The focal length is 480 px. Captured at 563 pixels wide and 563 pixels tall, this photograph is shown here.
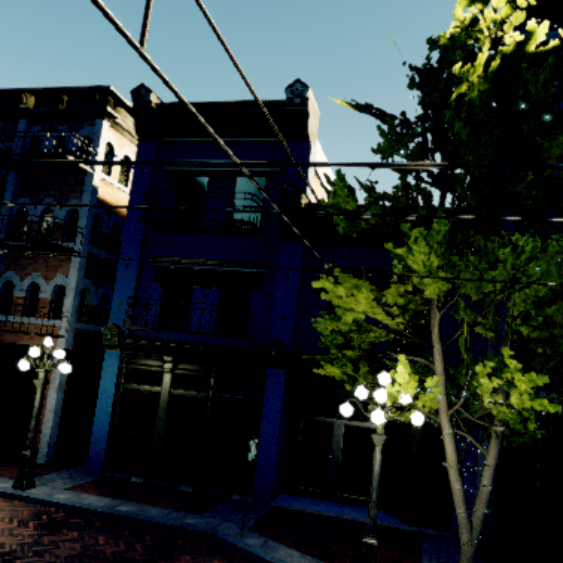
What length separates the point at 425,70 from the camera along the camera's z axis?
9910 millimetres

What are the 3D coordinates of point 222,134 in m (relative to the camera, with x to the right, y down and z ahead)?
(-1.73, -4.45, 15.03)

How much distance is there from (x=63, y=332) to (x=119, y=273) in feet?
8.69

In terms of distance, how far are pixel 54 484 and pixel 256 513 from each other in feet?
17.4

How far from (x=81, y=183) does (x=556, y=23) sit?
14.9 m

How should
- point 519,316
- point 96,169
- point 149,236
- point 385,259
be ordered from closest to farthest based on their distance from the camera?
point 519,316 < point 385,259 < point 149,236 < point 96,169

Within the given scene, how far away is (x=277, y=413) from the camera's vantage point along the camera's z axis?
12.5 metres

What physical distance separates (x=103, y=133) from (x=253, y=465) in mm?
11561

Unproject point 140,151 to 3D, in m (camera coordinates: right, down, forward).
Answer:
(-4.28, -3.99, 15.40)

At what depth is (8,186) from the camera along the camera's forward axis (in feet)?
55.6

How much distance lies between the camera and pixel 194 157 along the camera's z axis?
15.1 metres

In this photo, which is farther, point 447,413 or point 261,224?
point 261,224

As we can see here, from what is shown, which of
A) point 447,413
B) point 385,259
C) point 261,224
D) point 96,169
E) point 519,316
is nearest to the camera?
point 519,316

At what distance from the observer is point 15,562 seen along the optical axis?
8.30 meters

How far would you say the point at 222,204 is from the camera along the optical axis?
1451 cm

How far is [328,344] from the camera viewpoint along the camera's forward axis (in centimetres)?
981

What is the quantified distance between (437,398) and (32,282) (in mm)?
13515

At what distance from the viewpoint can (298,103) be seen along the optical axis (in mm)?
13518

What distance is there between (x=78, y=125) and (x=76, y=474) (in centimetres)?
1107

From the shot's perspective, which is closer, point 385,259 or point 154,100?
point 385,259

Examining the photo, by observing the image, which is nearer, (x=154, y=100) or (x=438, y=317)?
(x=438, y=317)

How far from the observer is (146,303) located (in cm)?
1414

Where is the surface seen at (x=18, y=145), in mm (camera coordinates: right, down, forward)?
(-8772, -4540, 17136)
